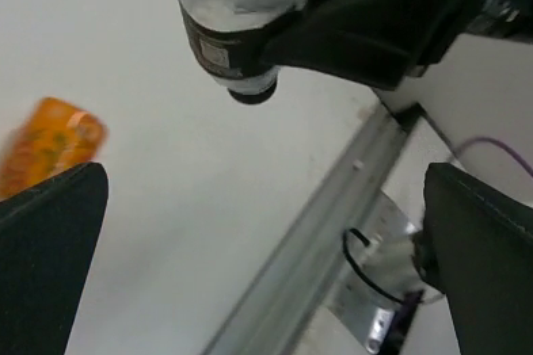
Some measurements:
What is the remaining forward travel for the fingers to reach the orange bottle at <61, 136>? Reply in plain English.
The along-axis distance from the fingertips to the orange bottle at <61, 136> works out to 16.9 cm.
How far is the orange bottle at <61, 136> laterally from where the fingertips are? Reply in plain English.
The TCP must translate sideways to align with the orange bottle at <61, 136>, by 16.9 cm left.
